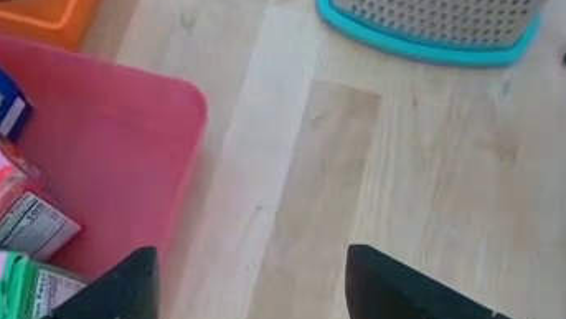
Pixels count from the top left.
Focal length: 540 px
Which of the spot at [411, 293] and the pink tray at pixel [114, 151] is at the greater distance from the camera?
the pink tray at pixel [114, 151]
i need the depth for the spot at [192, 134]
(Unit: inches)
about 13.3 in
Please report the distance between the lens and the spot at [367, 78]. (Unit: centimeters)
about 38.2 cm
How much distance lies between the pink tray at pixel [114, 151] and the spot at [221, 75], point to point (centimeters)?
about 9.2 cm
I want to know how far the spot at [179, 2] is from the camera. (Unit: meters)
about 0.390 m
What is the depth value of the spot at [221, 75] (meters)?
about 0.375 m
